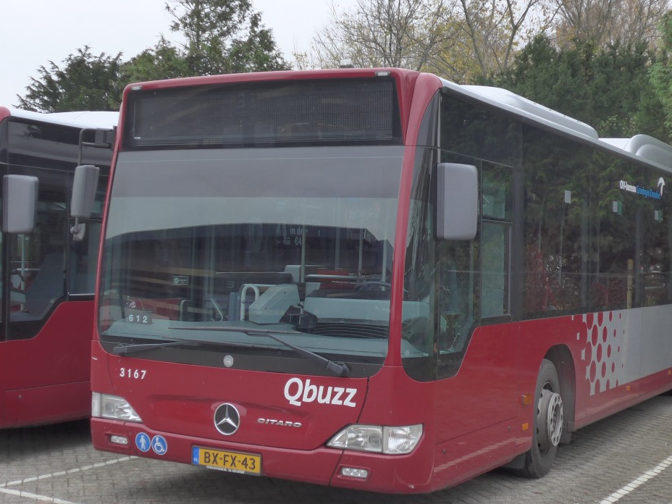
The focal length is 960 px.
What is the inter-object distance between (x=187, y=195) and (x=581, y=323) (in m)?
4.02

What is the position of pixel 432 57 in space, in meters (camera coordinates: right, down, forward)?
(3.25, -6.55, 32.03)

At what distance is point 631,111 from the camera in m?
21.4

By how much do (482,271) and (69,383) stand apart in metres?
4.34

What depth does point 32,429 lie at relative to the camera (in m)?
10.3

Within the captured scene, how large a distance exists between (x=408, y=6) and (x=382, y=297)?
2688 centimetres

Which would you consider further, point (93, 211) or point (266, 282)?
point (93, 211)

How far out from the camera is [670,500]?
7194 millimetres

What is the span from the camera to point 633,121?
1978 cm

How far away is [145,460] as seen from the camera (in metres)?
8.30

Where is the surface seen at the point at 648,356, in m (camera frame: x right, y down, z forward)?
(3.55, 1.19, 10.78)

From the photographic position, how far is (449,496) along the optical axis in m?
7.15

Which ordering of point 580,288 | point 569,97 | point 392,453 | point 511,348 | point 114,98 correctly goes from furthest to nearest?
point 114,98 > point 569,97 > point 580,288 > point 511,348 > point 392,453

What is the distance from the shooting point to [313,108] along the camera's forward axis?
6.11m

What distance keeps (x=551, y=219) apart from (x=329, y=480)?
3275mm

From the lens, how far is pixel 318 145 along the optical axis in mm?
6049

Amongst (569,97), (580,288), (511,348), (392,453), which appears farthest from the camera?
(569,97)

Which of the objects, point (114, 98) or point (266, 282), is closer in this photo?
point (266, 282)

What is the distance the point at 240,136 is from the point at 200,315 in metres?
1.20

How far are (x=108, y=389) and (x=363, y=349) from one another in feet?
6.54

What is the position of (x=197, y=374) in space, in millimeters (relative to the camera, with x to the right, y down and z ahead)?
(-898, 791, 6252)

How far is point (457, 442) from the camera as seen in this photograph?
6.19 metres

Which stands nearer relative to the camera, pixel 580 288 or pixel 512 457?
pixel 512 457
